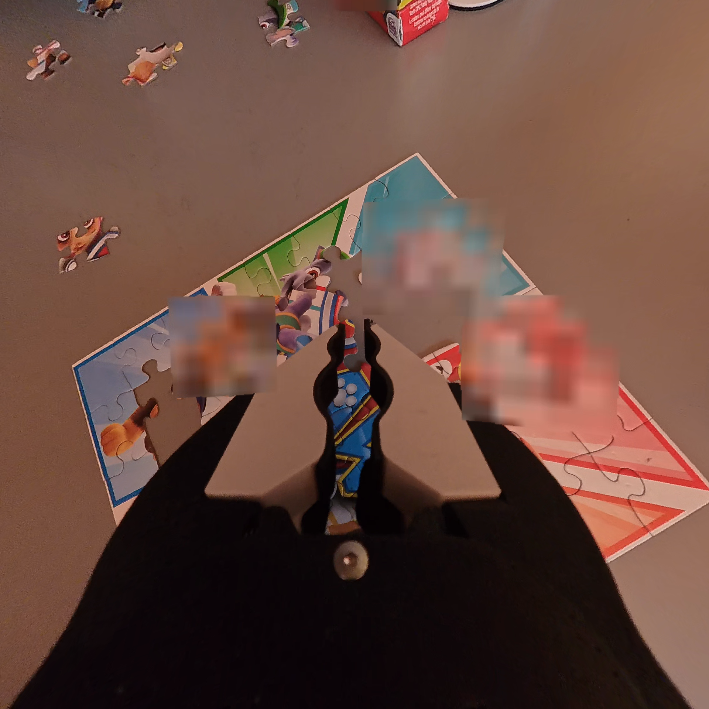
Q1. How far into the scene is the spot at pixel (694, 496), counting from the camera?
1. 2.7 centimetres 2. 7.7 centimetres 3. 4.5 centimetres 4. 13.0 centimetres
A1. 4. 13.0 centimetres

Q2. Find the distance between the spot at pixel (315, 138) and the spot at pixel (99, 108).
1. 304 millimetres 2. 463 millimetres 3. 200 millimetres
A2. 3. 200 millimetres

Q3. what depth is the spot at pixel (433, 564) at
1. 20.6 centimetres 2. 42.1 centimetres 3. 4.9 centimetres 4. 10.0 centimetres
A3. 3. 4.9 centimetres

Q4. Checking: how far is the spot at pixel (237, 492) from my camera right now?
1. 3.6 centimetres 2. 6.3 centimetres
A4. 2. 6.3 centimetres

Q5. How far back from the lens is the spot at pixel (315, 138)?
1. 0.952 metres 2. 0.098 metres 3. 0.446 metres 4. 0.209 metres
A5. 4. 0.209 metres

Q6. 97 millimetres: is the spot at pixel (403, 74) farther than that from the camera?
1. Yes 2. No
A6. 1. Yes

